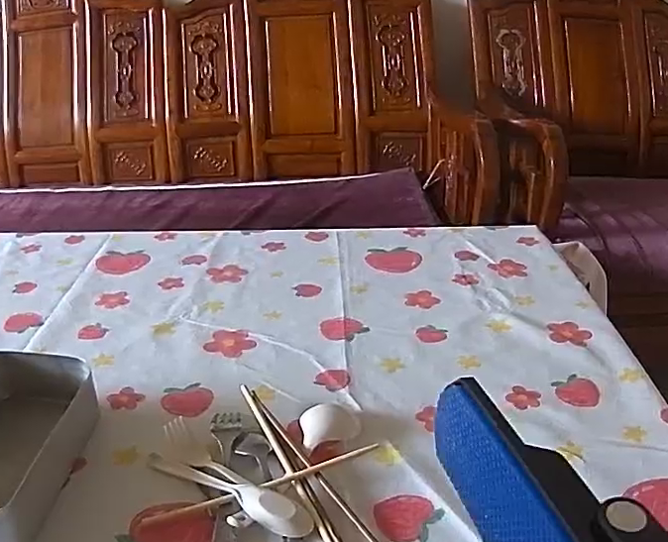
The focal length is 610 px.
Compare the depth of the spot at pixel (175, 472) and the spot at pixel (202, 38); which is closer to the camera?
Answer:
spot at pixel (175, 472)
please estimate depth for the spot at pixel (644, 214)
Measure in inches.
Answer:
48.7
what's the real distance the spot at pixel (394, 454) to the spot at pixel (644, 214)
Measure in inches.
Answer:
39.7
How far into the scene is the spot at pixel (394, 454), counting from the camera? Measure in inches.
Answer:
19.9
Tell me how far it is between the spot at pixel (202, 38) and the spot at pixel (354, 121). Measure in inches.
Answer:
17.8
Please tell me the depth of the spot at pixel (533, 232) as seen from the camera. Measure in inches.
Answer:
36.9
